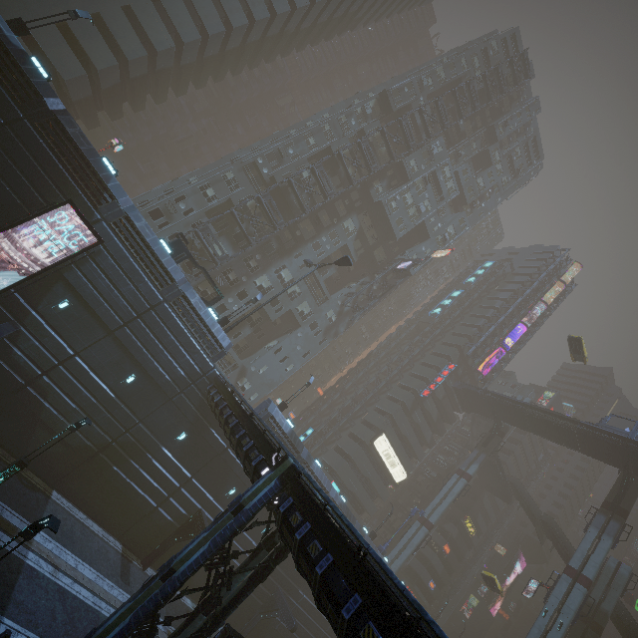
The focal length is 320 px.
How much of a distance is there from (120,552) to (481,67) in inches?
3082

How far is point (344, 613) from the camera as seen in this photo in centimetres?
775

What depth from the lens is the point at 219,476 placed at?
997 inches

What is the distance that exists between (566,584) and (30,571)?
45727 mm

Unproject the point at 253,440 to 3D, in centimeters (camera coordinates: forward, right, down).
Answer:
(1625, -333, 617)

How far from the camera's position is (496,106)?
57.0 metres

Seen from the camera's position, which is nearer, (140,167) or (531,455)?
(140,167)

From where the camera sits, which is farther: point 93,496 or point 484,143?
point 484,143

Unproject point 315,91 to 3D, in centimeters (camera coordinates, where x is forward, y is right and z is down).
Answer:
(7719, -84, -5512)

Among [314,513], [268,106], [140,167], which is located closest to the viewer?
[314,513]

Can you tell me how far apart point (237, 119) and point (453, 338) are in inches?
2437

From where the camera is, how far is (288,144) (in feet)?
129

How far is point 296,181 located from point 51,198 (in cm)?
2505

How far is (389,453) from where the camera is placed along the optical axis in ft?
162

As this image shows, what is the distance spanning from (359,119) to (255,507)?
47.6m

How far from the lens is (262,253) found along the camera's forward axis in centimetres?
3925

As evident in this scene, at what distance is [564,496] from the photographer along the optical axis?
78312mm

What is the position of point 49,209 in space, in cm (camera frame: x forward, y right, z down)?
(1789, -1512, -612)

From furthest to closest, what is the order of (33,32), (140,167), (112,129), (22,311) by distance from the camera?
(140,167), (112,129), (33,32), (22,311)

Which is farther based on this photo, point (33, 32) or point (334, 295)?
point (334, 295)

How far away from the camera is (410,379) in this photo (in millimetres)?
54562

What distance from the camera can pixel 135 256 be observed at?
21.4 meters

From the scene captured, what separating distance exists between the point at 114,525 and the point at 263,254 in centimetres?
2910
